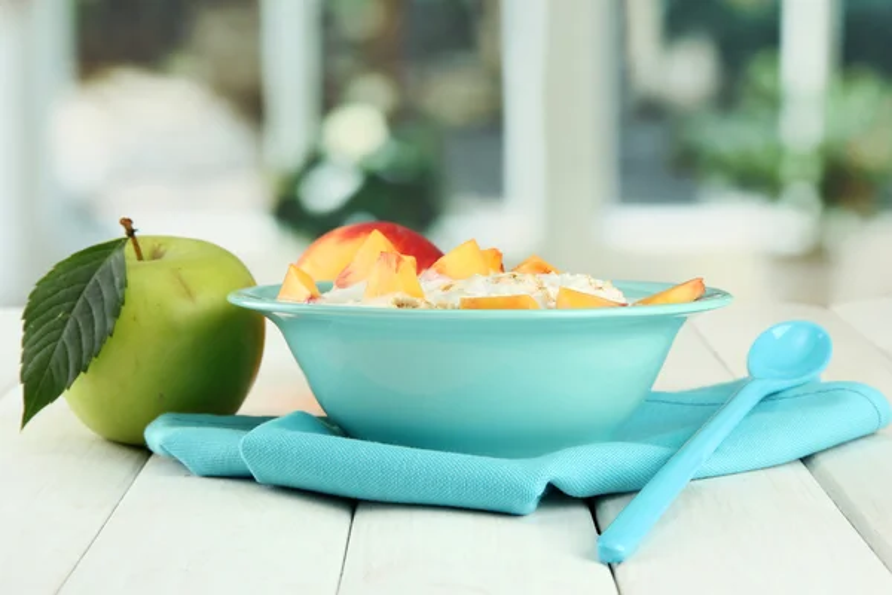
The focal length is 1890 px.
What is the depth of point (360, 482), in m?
0.621
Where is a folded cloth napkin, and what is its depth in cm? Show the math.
Pixel: (527, 476)
Endpoints: (158, 452), (883, 423)
Size in pixels = sqrt((883 - 158)^2 + (452 - 423)^2) = 726 px
True size: about 24.5 cm
Depth = focal length * true size / size in pixels = 1890 * 24.5 / 726 = 63.8 cm
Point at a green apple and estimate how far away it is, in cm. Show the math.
Pixel: (173, 341)
Endpoints: (107, 438), (231, 253)
Size in pixels = sqrt((231 - 107)^2 + (438 - 253)^2) = 223 px
True size: about 8.4 cm
Depth = focal length * true size / size in pixels = 1890 * 8.4 / 223 = 71.2 cm
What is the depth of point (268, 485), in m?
0.648
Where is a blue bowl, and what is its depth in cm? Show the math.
Pixel: (479, 371)
Endpoints: (229, 299), (662, 366)
Size in pixels = sqrt((662 - 229)^2 + (366 - 299)^2) = 438 px
True size: about 15.2 cm
Depth = focal length * true size / size in pixels = 1890 * 15.2 / 438 = 65.6 cm
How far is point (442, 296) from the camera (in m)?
0.664
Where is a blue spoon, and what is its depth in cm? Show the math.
Pixel: (767, 378)
Endpoints: (598, 557), (815, 325)
Size in pixels = sqrt((815 - 598)^2 + (557 - 325)^2) = 318 px
True size: about 11.5 cm
Depth = focal length * true size / size in pixels = 1890 * 11.5 / 318 = 68.3 cm
